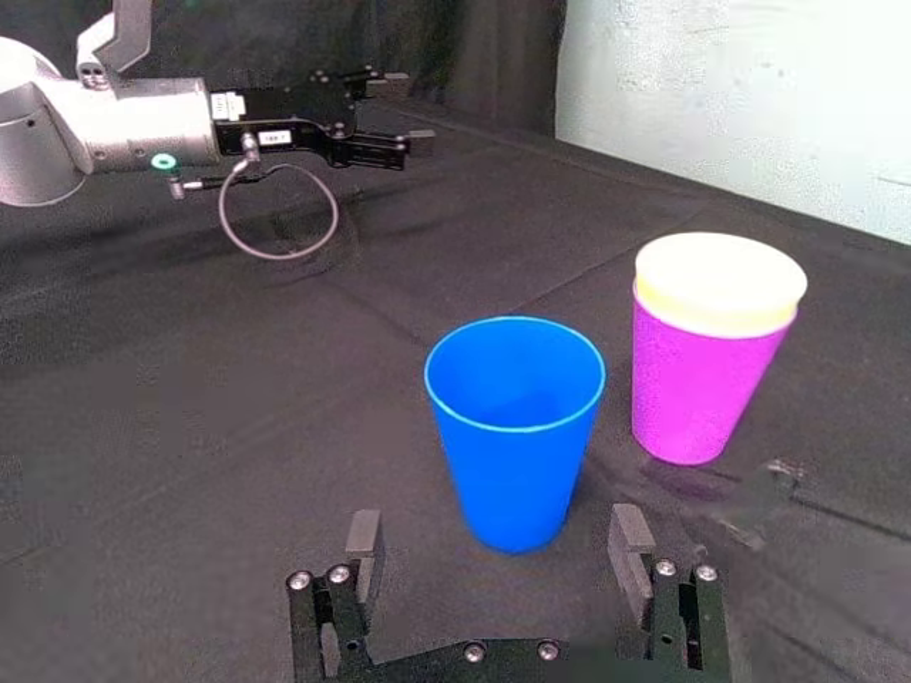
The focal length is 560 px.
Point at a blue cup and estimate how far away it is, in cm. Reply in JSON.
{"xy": [514, 383], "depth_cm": 23.8}
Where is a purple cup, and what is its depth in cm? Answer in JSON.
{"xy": [693, 380], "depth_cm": 22.4}
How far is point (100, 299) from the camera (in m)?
0.414
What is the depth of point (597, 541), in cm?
23.3
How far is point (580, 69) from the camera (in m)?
0.916
